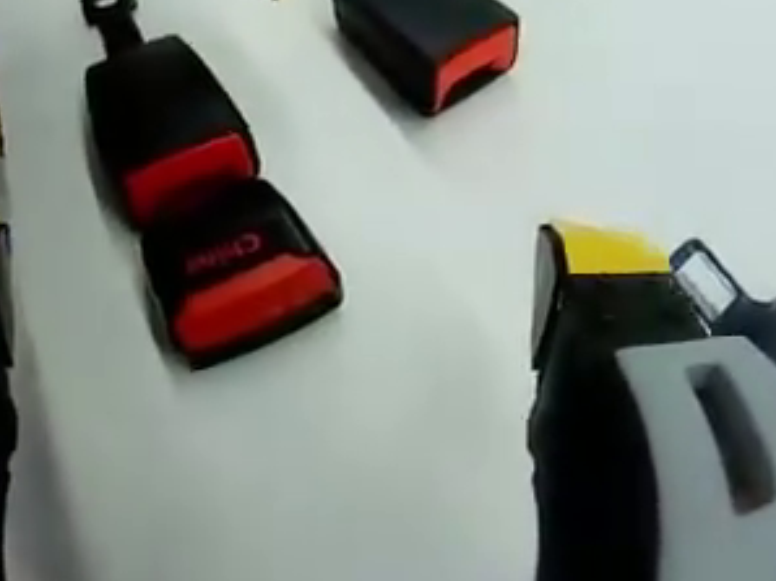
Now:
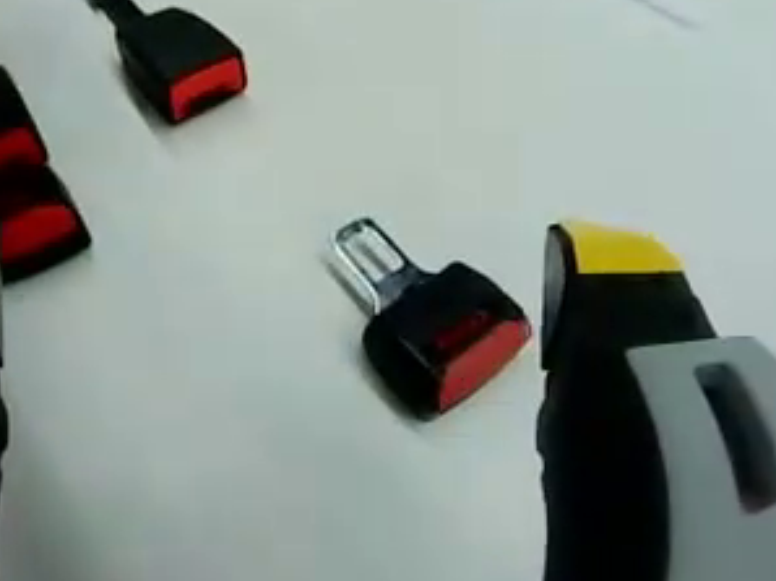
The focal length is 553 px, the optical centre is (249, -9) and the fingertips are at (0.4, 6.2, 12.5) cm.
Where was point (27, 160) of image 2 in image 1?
[234, 174]
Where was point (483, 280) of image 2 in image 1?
out of view
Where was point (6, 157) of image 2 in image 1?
[203, 172]
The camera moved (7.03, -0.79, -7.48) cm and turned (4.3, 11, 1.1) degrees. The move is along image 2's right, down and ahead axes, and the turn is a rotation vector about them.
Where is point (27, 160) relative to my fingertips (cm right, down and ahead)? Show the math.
Same point in image 1: (234, 174)
Lens distortion: too large to triangulate
Estimated depth ≈ 23.7 cm
Right of the camera ≈ -10.5 cm
Down from the camera ≈ 7.9 cm
From the fingertips = (right, down, depth) − fingertips = (-10.5, 7.9, 23.7) − (0.4, 6.2, 12.5) = (-10.9, 1.7, 11.2) cm
Between the fingers? no
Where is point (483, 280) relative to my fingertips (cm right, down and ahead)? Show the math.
Same point in image 1: out of view, so can't triangulate
Estimated depth ≈ 16.8 cm
Right of the camera ≈ 8.5 cm
Down from the camera ≈ 10.5 cm
From the fingertips = (right, down, depth) − fingertips = (8.5, 10.5, 16.8) − (0.4, 6.2, 12.5) = (8.1, 4.3, 4.3) cm
Between the fingers? no
